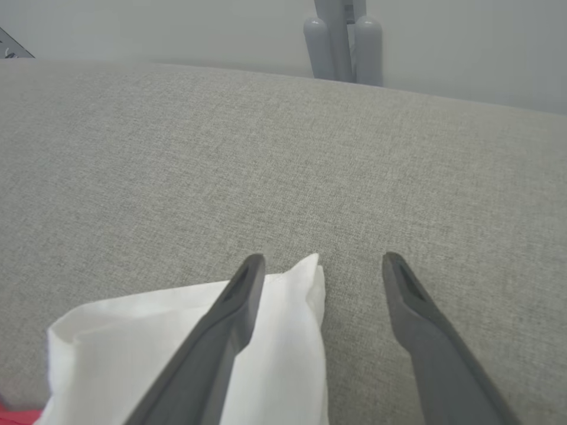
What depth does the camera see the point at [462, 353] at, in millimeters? 60 mm
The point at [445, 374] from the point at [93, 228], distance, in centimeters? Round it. 21 cm
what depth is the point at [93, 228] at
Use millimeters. 195 mm
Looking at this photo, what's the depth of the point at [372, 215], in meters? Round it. 0.16 m
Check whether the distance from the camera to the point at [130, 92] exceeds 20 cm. Yes
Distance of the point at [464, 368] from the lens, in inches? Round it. 2 in
